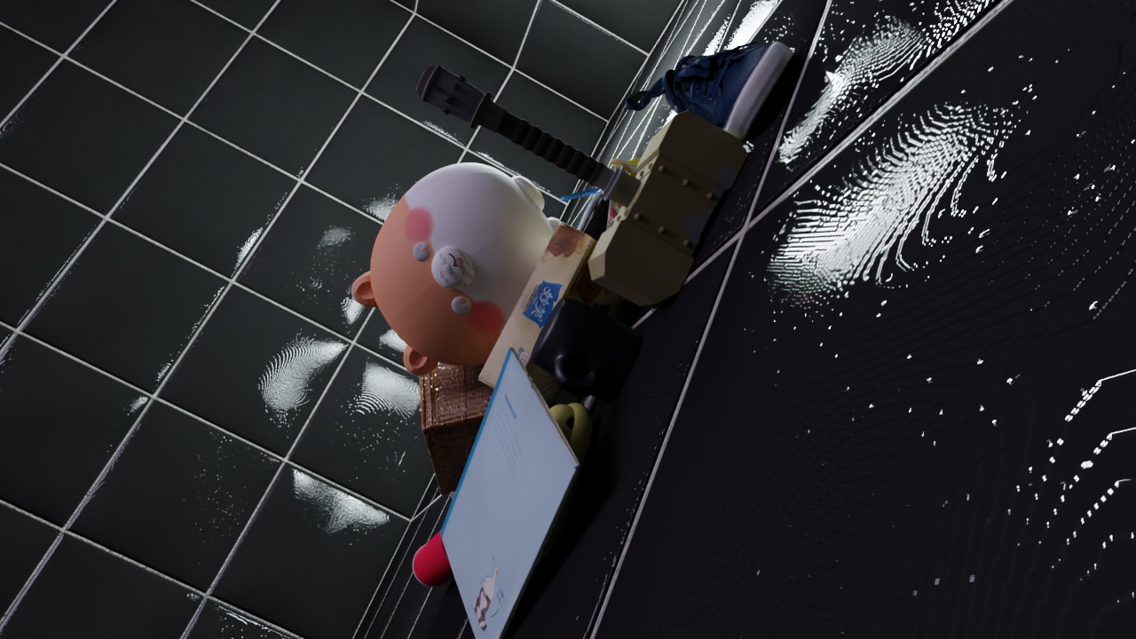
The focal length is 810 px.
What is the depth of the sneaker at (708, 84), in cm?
91.4
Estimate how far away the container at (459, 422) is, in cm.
111.9
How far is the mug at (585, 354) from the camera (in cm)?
86.2
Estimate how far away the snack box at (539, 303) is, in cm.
99.3
